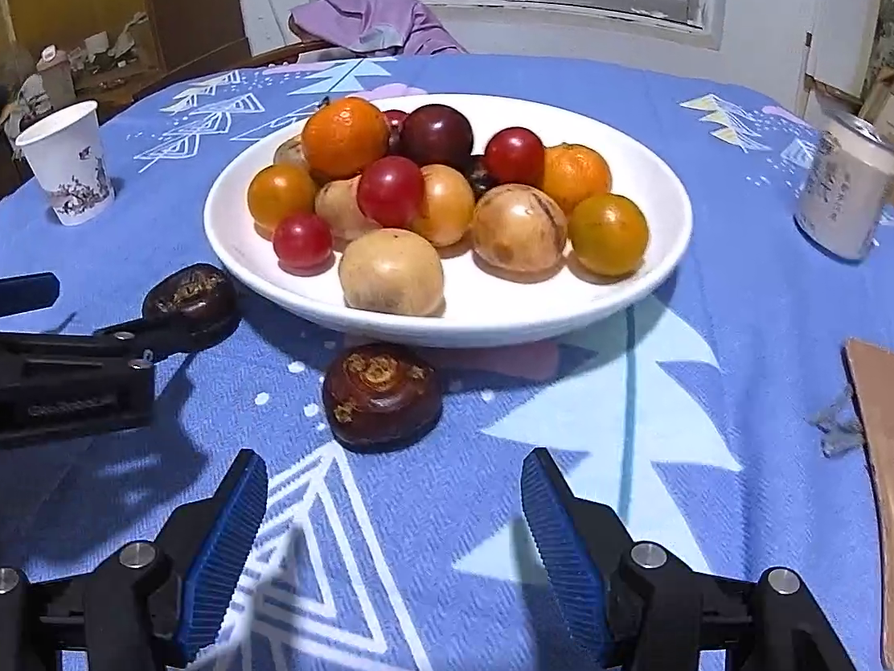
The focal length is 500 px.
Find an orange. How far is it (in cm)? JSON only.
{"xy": [346, 133], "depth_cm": 22.6}
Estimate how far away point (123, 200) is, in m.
0.346
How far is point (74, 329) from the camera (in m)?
0.234
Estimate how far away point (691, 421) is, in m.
0.165
